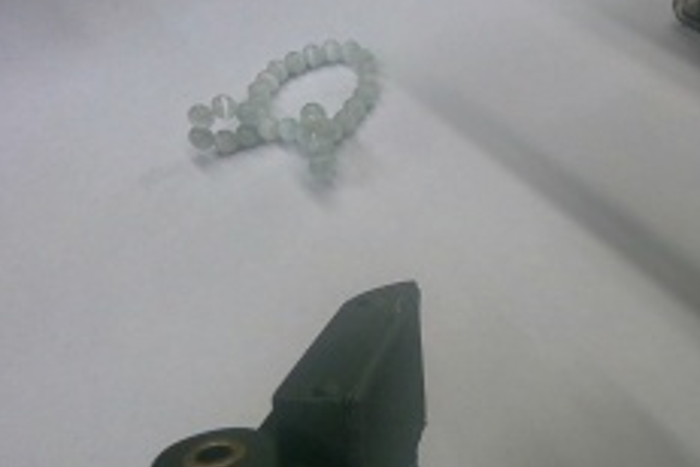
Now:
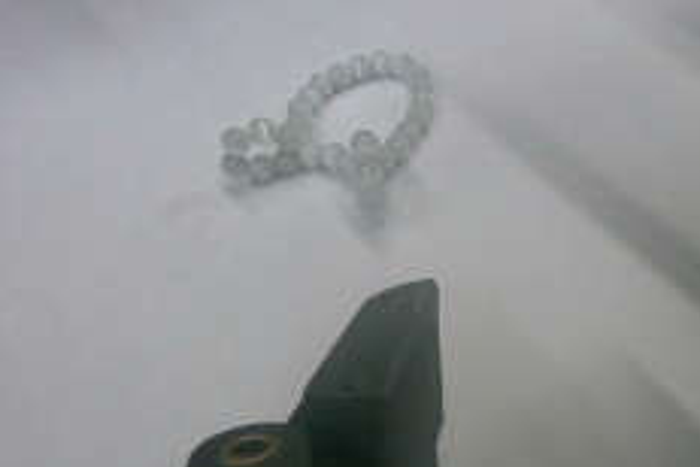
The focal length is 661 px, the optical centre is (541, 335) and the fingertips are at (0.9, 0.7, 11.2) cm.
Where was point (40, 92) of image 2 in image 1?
[26, 82]
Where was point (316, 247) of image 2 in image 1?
[273, 205]
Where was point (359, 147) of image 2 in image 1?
[308, 116]
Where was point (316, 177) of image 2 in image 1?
[274, 148]
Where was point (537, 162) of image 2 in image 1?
[470, 131]
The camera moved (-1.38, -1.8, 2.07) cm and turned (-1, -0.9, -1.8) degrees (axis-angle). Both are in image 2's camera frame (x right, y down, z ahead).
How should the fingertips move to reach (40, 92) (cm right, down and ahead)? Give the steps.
Same point in image 1: (26, 82)
Lens distortion: small
With the camera's turn undone = (26, 82) rotated by (1, 0.9, 1.8) degrees = (47, 56)
Parallax in y = 56 - 92 = -36 px
Pixels from centre = 56 - 335 = -279 px
Depth = (focal length · move down - pixels from centre · move ahead) / parallax = (661 · (-1.8) - (-279) · 2.07) / (-36) = (-1189.8 - (-577.53)) / (-36) = -612.27 / (-36) = 17.0 cm
Right of the camera = (x - centre x) · depth / focal length = (40 - 541) · 17.0 / 661 = -12.9 cm
Down from the camera = (y - centre y) · depth / focal length = (92 - 335) · 17.0 / 661 = -6.2 cm
From the fingertips = (right, down, depth) - fingertips = (-12.9, -6.2, 17.0) - (0.9, 0.7, 11.2) = (-13.8, -6.9, 5.8) cm
Would the fingertips close on that exact spot? no
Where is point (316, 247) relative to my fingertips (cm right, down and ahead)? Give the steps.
Same point in image 1: (273, 205)
Lens distortion: small
With the camera's turn undone = (273, 205) rotated by (1, 0.9, 1.8) degrees = (288, 186)
Parallax in y = 186 - 247 = -61 px
Pixels from centre = 186 - 335 = -149 px
Depth = (focal length · move down - pixels from centre · move ahead) / parallax = (661 · (-1.8) - (-149) · 2.07) / (-61) = (-1189.8 - (-308.43)) / (-61) = -881.37 / (-61) = 14.4 cm
Right of the camera = (x - centre x) · depth / focal length = (316 - 541) · 14.4 / 661 = -4.9 cm
Down from the camera = (y - centre y) · depth / focal length = (247 - 335) · 14.4 / 661 = -1.9 cm
From the fingertips = (right, down, depth) - fingertips = (-4.9, -1.9, 14.4) - (0.9, 0.7, 11.2) = (-5.8, -2.6, 3.2) cm
Would the fingertips close on that exact spot? no
